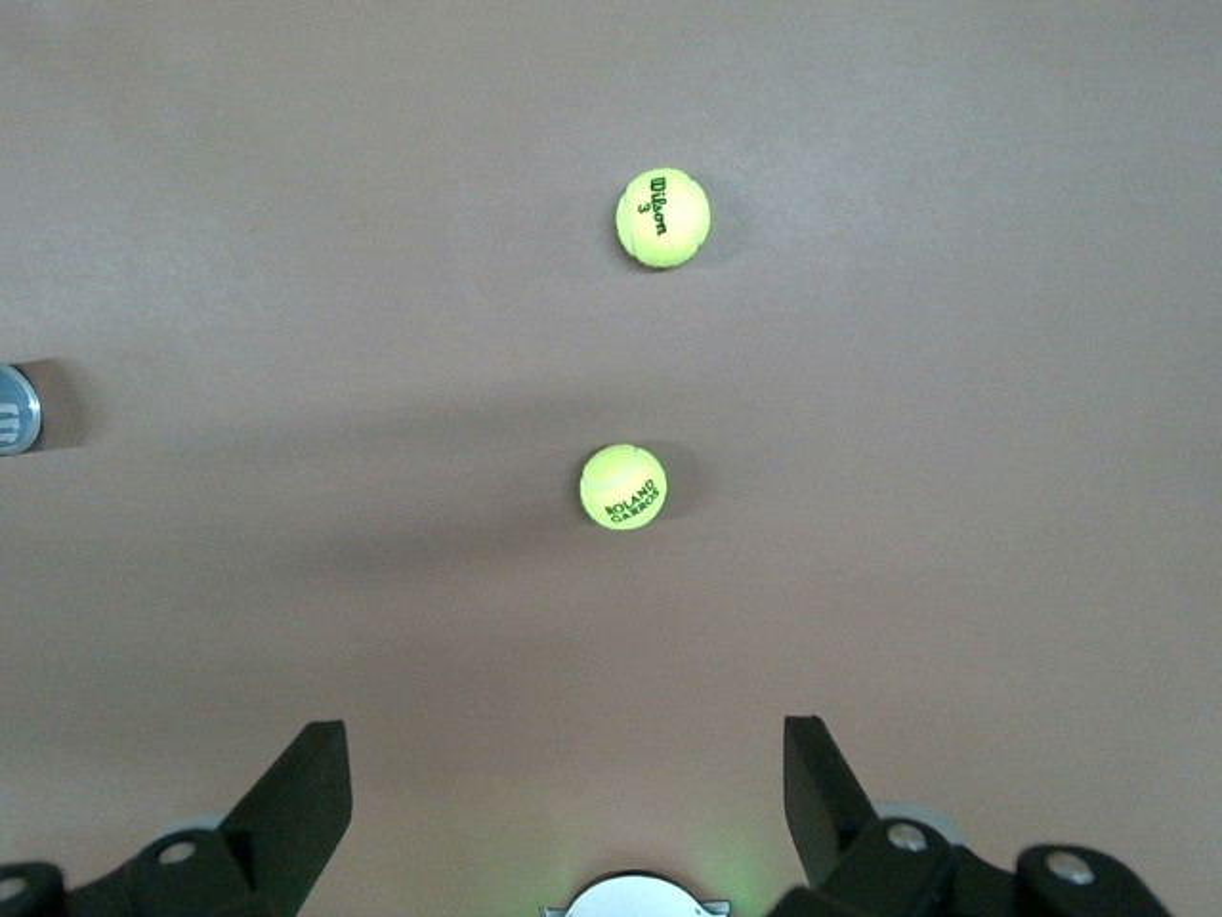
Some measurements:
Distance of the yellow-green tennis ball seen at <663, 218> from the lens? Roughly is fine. Around 0.52 m.
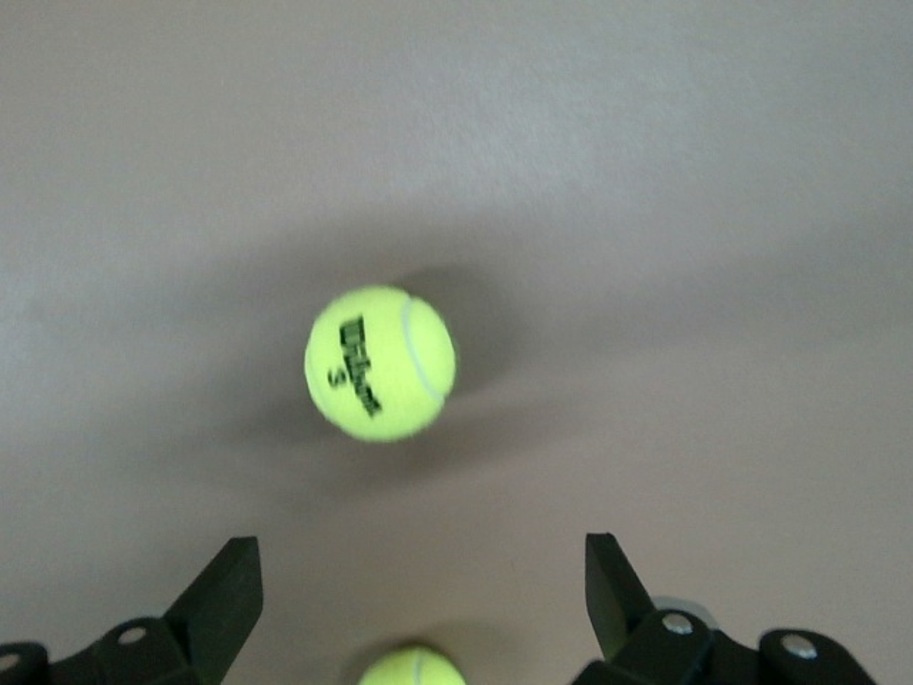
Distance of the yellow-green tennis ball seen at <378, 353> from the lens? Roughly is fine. Around 0.24 m.
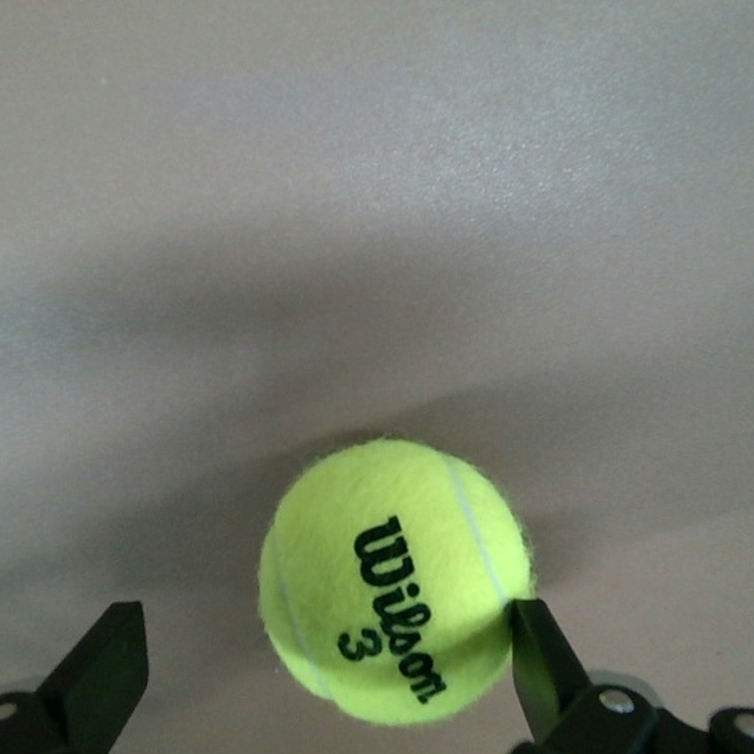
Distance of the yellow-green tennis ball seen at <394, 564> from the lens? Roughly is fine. Around 0.14 m.
